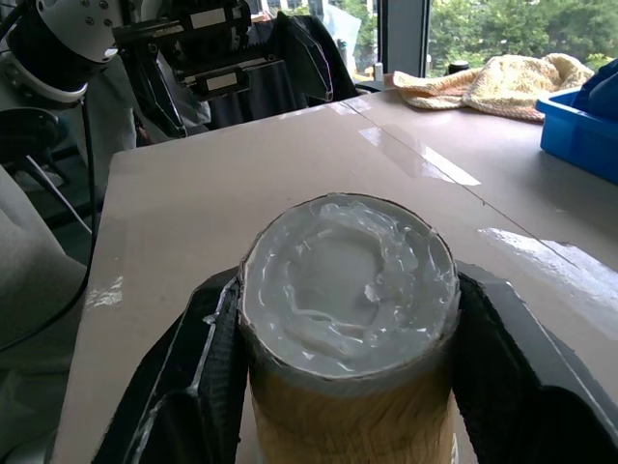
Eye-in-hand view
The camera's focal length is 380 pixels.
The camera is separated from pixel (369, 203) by 96 mm.
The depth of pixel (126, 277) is 344 mm.
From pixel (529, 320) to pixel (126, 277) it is 344 mm.
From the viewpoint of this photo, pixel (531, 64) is 562 mm away.
